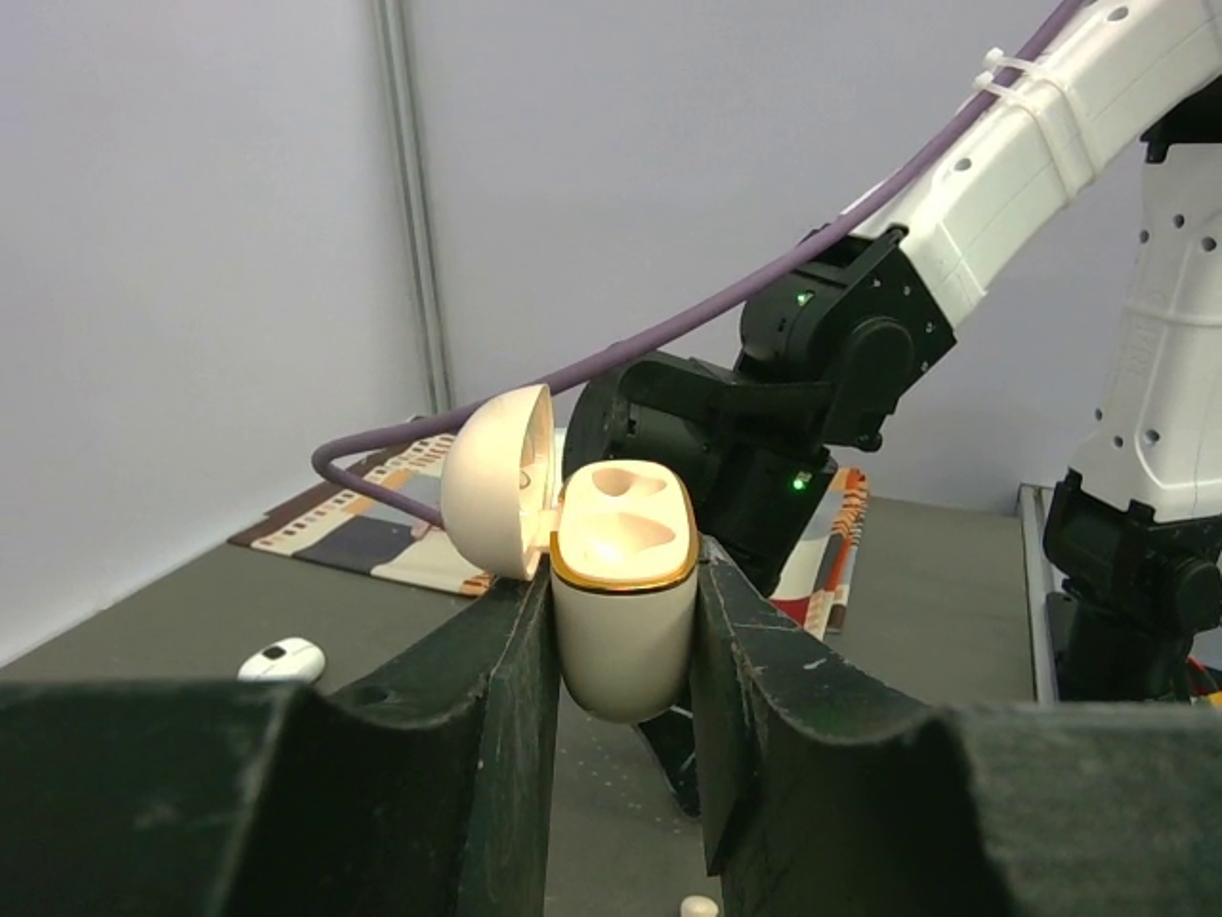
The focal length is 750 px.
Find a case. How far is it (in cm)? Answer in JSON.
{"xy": [621, 612], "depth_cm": 10.4}
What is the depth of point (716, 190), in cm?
77.9
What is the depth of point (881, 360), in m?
0.306
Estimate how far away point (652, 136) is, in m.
0.787
